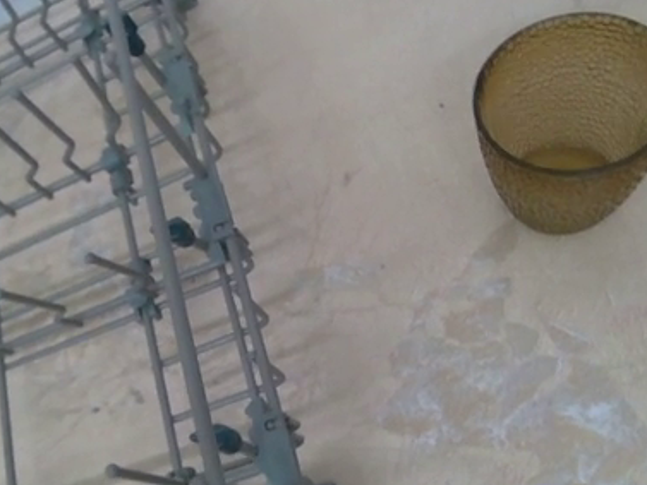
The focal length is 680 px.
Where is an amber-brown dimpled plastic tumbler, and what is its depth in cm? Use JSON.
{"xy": [579, 117], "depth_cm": 31.1}
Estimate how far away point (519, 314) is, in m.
0.312
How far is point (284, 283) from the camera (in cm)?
35.8
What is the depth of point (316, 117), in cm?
38.8
